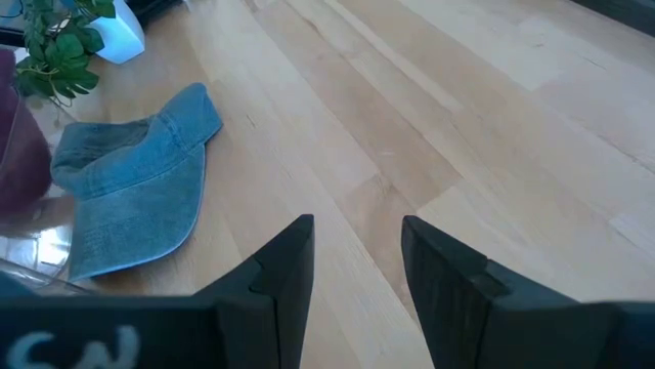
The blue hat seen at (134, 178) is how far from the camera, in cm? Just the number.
31.5
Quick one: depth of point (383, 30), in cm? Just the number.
37.5
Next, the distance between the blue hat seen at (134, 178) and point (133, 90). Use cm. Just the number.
21.2
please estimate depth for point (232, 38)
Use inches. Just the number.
17.9
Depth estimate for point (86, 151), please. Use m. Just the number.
0.366
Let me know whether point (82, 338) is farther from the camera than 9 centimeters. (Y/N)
N.
